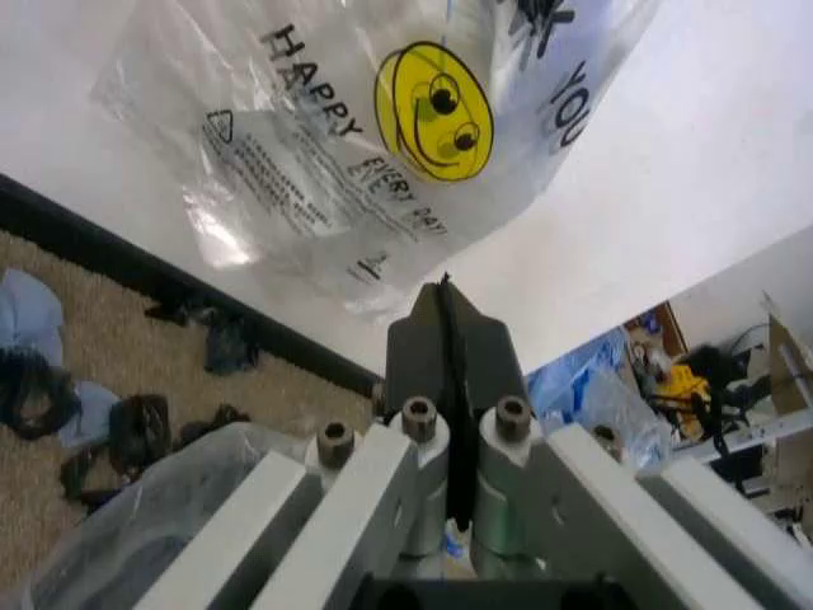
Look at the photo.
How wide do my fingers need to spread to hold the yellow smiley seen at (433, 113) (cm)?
about 7.4 centimetres
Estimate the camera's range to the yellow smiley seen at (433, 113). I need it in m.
about 0.284 metres
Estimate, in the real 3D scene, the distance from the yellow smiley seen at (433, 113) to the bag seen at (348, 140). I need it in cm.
about 6.1 centimetres
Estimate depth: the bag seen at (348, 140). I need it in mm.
about 290 millimetres
